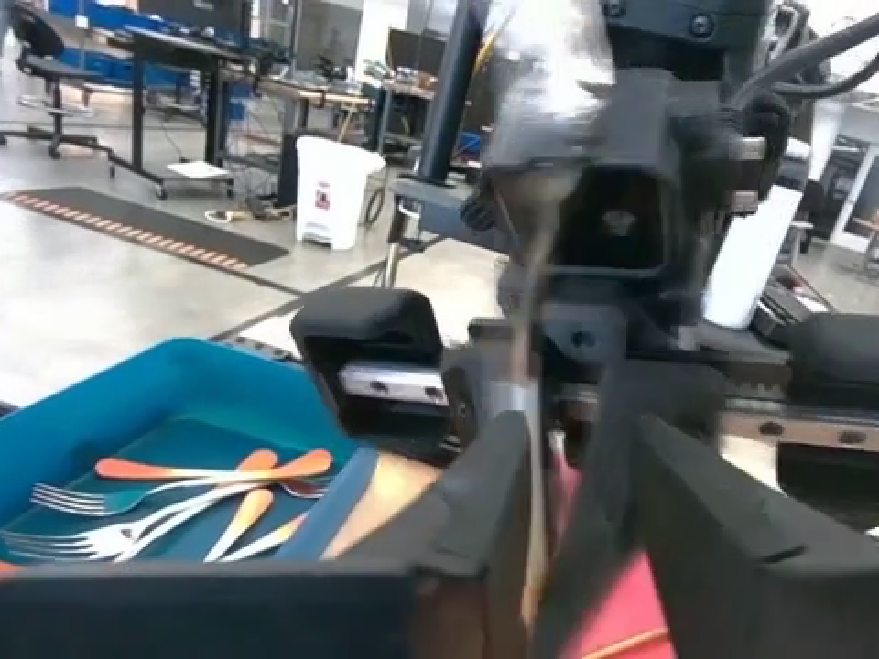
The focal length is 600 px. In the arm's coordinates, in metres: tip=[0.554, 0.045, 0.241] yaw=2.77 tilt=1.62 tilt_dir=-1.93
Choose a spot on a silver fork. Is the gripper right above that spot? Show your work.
Silver fork: at (74, 502)
Spot straight below the gripper: (523, 629)
Offset right in the image ≈ -0.246 m
Offset up in the image ≈ 0.215 m
Image right, in the arm's axes = (cos(yaw), sin(yaw)) = (cos(2.77), sin(2.77)) = (-0.932, 0.363)
Image up, in the arm's axes = (-sin(yaw), cos(yaw)) = (-0.363, -0.932)
Move = offset right · image right + offset up · image up = -0.246 · (-0.932, 0.363) + 0.215 · (-0.363, -0.932) = (0.151, -0.290) m
Goal = tip + move = (0.554, 0.045) + (0.151, -0.290) = (0.705, -0.245) m
Distance to move = √(0.151² + (-0.290)²) = 0.327 m
Lined up (within 0.02 m)? 0.327 ≥ 0.02, so no
